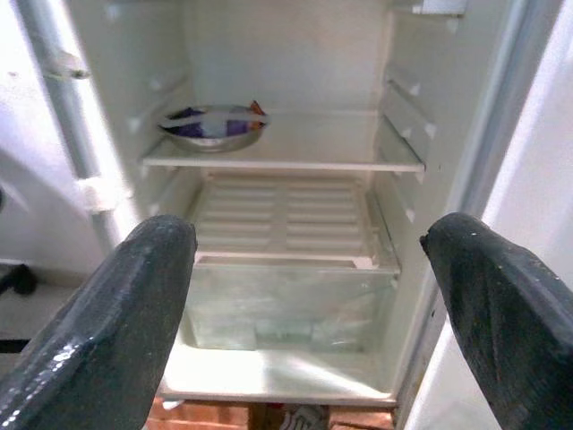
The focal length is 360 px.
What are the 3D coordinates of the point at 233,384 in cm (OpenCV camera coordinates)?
(-9.6, 31.9, 66.2)

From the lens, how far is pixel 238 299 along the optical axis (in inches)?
25.26

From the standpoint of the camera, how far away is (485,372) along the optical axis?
0.247 ft

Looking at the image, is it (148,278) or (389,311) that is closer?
(148,278)

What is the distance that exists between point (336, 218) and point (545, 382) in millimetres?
599

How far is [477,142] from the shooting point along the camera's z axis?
14.75 inches

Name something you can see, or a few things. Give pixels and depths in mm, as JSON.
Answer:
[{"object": "drawer", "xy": [286, 300], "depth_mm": 641}]

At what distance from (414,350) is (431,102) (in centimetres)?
35.7

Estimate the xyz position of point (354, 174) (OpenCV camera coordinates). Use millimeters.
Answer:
(149, -80, 773)

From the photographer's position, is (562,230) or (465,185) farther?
(465,185)

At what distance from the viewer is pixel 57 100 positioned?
1.178 feet

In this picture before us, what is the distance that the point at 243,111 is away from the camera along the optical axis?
566 millimetres

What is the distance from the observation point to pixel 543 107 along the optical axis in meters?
0.288

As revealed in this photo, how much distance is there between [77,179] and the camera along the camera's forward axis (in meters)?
0.407

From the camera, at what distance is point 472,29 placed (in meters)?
0.380

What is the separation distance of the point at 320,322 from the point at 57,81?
1.795 feet

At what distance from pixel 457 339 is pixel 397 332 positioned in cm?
55.7
